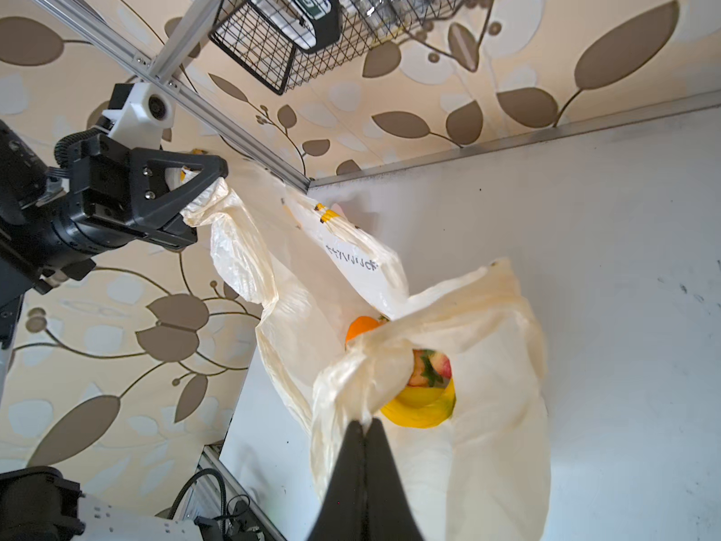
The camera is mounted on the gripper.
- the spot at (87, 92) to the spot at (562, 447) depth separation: 28 cm
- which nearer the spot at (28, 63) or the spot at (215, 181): the spot at (215, 181)
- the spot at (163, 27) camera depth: 57 cm
